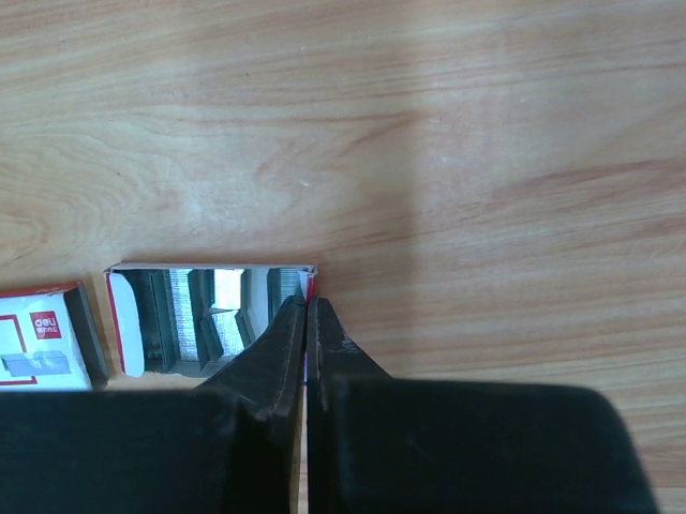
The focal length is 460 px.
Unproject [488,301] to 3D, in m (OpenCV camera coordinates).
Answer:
(0.045, 0.014, 0.147)

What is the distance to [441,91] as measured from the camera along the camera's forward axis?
0.131 meters

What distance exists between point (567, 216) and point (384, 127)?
0.194 feet

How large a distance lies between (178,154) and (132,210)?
2.5cm

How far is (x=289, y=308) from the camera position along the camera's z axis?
13.0 cm

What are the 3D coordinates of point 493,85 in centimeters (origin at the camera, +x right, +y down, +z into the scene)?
(4.1, -4.7, 12.9)

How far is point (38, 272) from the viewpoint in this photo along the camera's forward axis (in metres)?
0.155

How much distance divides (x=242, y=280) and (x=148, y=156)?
1.94 inches

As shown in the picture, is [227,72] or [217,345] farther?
[217,345]

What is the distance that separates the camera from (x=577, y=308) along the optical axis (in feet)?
0.480

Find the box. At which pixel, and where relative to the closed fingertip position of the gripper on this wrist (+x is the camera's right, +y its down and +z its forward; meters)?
(0, 344), offset (-0.102, 0.014, 0.003)

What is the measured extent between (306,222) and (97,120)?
0.241 feet

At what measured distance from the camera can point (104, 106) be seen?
0.449 feet

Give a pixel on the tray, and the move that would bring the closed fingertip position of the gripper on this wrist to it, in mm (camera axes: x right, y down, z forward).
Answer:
[123, 321], offset (-55, 5, 1)

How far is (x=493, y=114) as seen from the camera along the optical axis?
5.18 inches

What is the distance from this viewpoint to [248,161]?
0.457 feet

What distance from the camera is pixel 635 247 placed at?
0.140m
